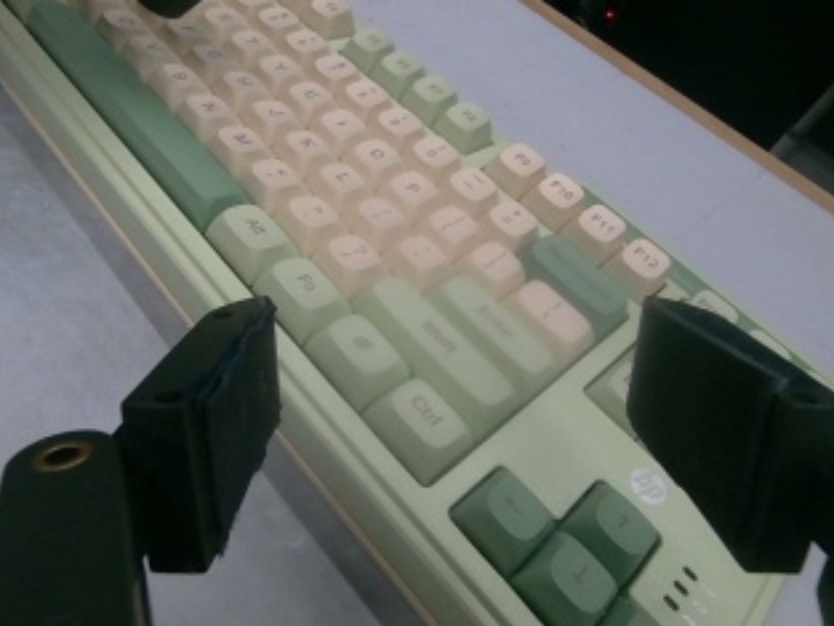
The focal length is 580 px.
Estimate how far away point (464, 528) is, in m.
0.129
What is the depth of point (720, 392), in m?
0.079
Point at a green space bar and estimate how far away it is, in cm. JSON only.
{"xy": [195, 179], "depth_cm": 16.6}
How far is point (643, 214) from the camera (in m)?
0.292
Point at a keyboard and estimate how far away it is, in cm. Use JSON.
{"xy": [302, 177], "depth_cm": 18.6}
